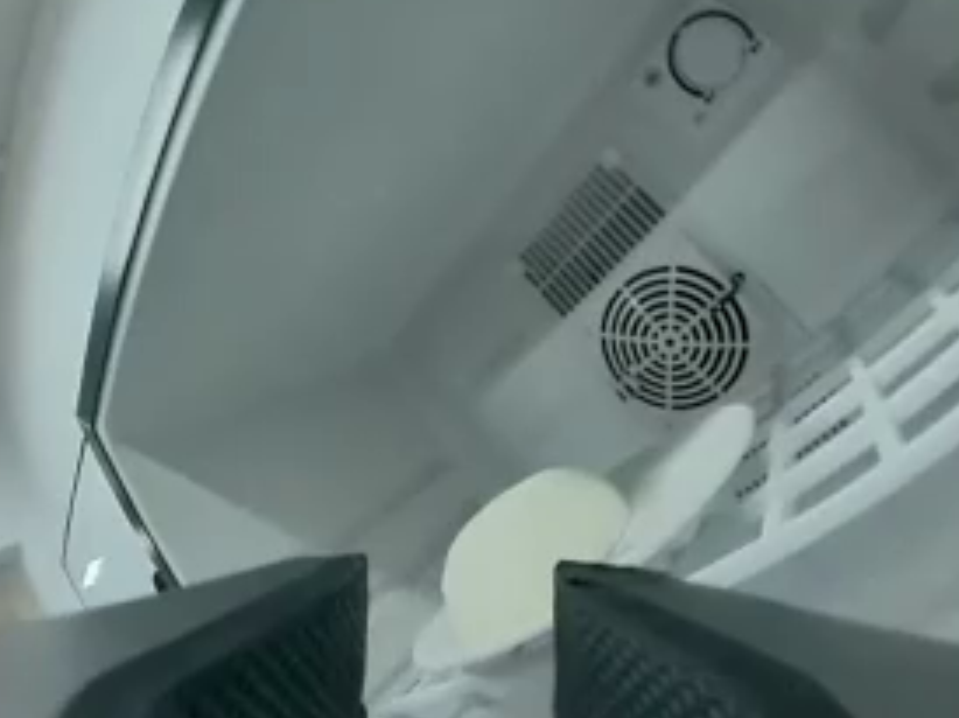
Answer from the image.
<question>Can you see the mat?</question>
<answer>Nope</answer>
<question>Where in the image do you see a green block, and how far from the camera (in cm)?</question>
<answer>Green block not visible</answer>
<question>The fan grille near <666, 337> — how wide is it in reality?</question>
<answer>8.1 cm</answer>
